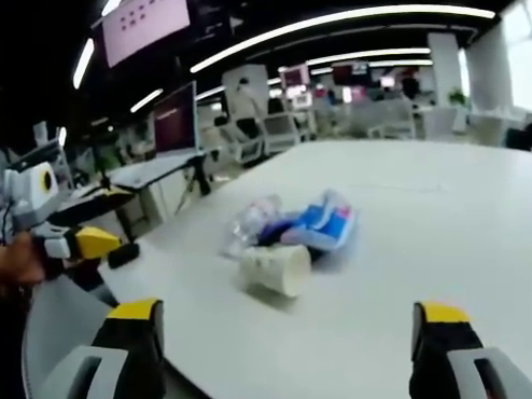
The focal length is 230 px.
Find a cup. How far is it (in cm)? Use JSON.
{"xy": [279, 269], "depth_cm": 27.7}
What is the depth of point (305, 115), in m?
3.665
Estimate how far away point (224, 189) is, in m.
0.790
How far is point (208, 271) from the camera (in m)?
0.386
